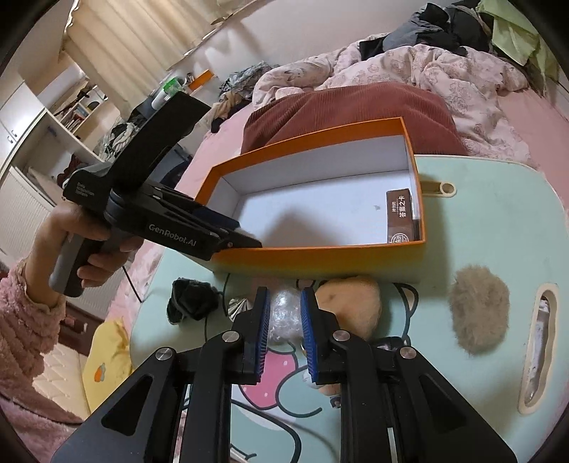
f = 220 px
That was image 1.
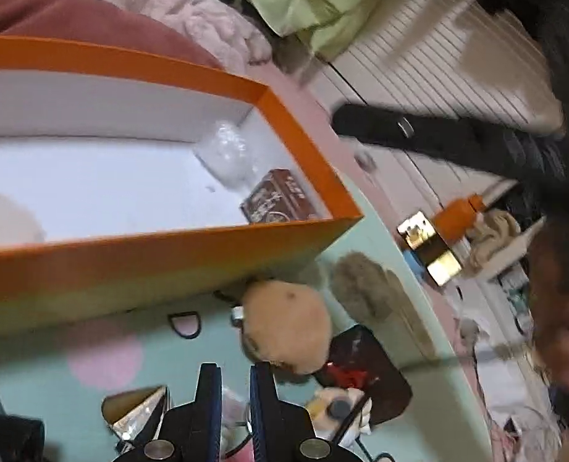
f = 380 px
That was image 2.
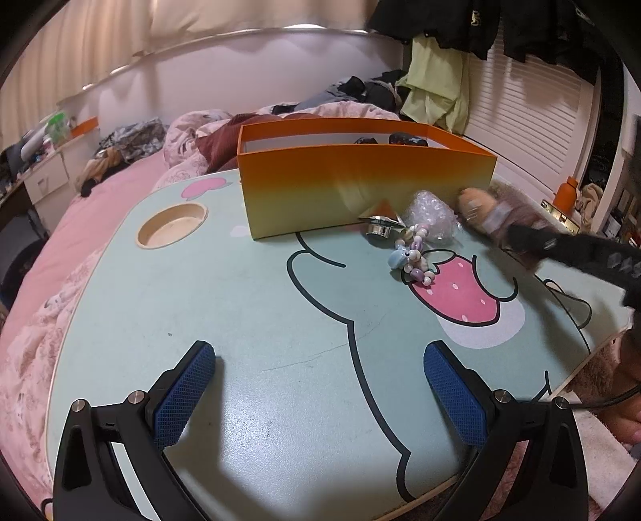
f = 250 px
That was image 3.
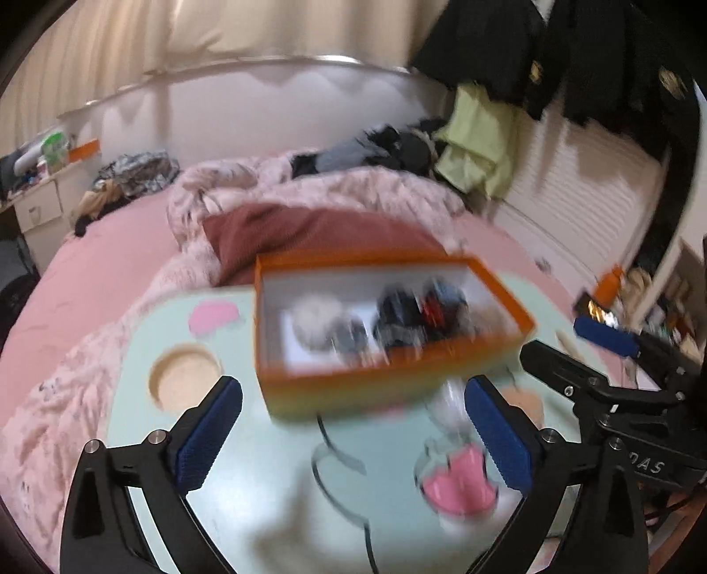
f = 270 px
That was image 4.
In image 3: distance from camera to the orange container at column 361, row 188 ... 17.5 centimetres
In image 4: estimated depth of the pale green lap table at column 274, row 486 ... 15.3 centimetres
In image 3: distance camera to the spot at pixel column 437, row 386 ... 9.1 centimetres
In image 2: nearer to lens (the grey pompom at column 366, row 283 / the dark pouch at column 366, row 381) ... the dark pouch
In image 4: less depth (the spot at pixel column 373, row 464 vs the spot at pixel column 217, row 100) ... the spot at pixel column 373, row 464
